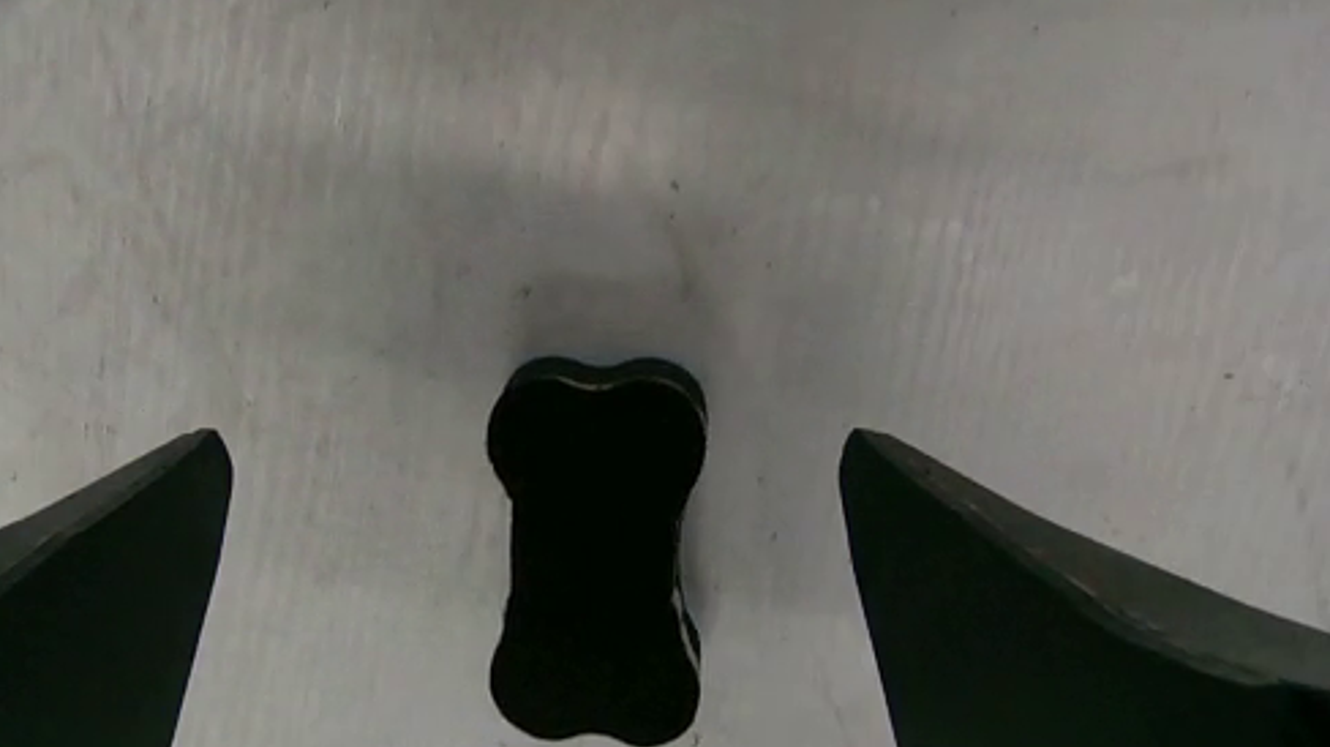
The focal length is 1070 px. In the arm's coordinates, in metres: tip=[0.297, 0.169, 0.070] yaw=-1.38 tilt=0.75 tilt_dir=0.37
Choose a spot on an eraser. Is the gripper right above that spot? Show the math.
Eraser: pixel (598, 546)
Going straight down, the gripper lands at: (572, 403)
Gap right in the picture: about 0.005 m
Gap up in the picture: about -0.026 m
Picture right, in the arm's axes = (cos(yaw), sin(yaw)) = (cos(-1.38), sin(-1.38)) = (0.190, -0.982)
Picture up, in the arm's axes = (-sin(yaw), cos(yaw)) = (0.982, 0.190)
Move = gap right * picture right + gap up * picture up = 0.005 * (0.190, -0.982) + (-0.026) * (0.982, 0.190) = (-0.025, -0.010) m
Goal = tip + move = (0.297, 0.169) + (-0.025, -0.010) = (0.272, 0.159) m
Length of the move = sqrt((-0.025)^2 + (-0.010)^2) = 0.027 m
Lined up (within 0.02 m)? 0.027 >= 0.02, so no
